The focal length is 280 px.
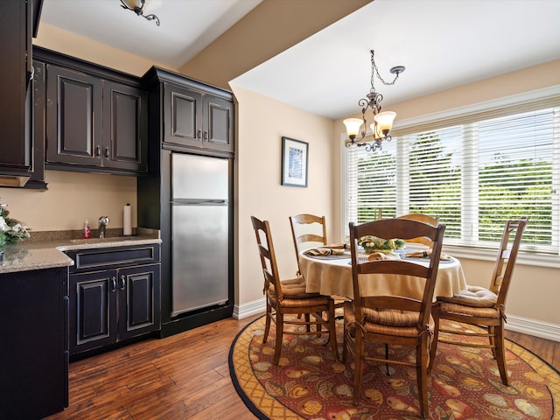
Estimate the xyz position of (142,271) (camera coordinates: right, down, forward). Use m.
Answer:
(-1.26, 0.56, 2.55)

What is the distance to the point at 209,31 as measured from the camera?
9.76 feet

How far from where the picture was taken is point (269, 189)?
3.52 metres

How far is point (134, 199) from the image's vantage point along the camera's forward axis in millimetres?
3115

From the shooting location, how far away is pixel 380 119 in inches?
90.9

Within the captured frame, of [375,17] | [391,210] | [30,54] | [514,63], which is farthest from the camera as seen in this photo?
[391,210]

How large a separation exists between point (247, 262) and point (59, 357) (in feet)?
6.28

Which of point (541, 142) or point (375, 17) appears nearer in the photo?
point (375, 17)

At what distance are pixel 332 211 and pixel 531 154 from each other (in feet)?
8.00

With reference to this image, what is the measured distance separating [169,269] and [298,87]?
8.09ft

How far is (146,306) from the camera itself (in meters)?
2.57

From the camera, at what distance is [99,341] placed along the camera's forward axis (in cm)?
230

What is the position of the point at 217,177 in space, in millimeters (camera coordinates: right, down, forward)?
(-683, -358, 3041)

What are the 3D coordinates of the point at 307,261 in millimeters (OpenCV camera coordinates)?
(215, 399, 2172)

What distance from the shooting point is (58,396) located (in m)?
1.55

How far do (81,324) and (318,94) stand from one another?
11.1ft

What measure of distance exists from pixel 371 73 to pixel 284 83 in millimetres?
939

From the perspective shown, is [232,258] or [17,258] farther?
[232,258]

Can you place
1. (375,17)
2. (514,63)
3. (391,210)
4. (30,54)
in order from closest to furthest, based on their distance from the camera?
(30,54)
(375,17)
(514,63)
(391,210)

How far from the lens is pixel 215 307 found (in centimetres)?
305

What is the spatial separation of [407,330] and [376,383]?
58 cm

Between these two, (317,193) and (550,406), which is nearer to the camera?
(550,406)

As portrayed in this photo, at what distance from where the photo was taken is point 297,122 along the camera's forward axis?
3.89 m
